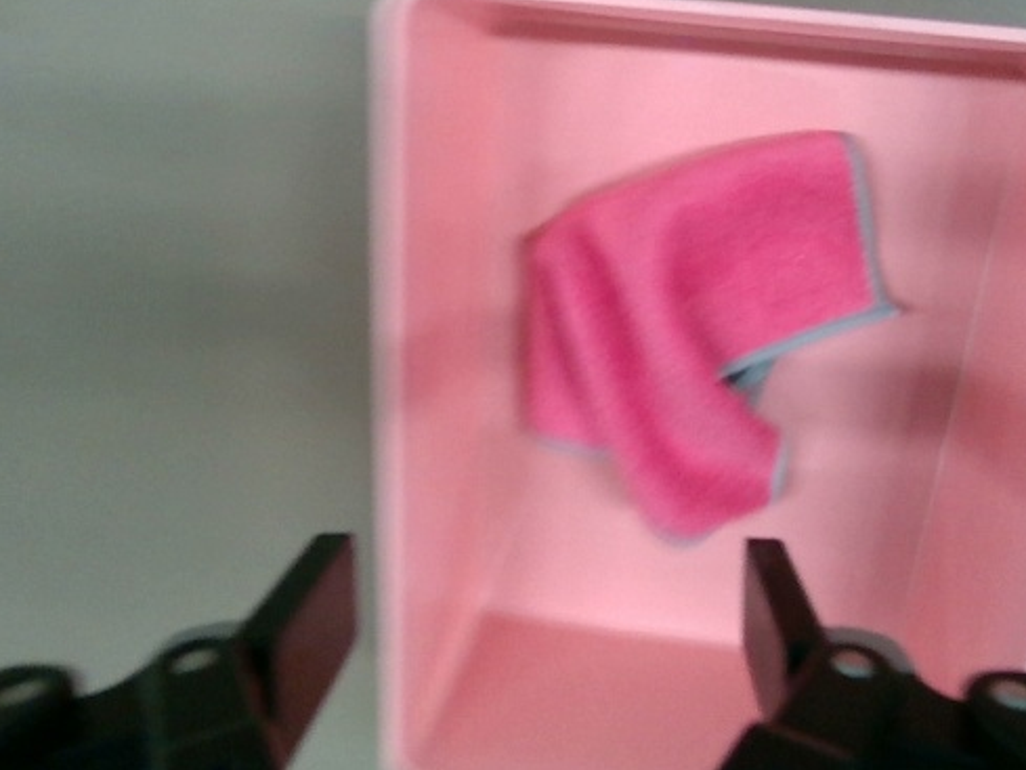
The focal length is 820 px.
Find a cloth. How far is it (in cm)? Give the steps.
Location: (699, 345)
Edge pixels: (523, 384), (890, 302)
Size in pixels = √((890 − 523)² + (384 − 302)²) = 376 px
Actual size ≈ 17.0 cm
Distance from the camera = focal length × actual size ÷ size in pixels = 820 × 17.0 ÷ 376 = 37.1 cm
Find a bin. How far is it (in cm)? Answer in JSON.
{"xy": [426, 399], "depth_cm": 31.9}
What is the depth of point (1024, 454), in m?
0.311
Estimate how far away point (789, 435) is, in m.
0.390
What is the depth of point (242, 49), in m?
0.357
